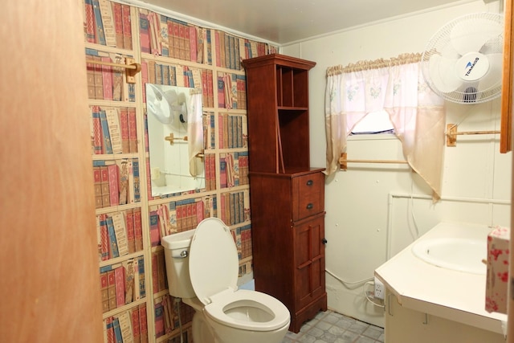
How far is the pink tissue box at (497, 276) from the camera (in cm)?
44.6
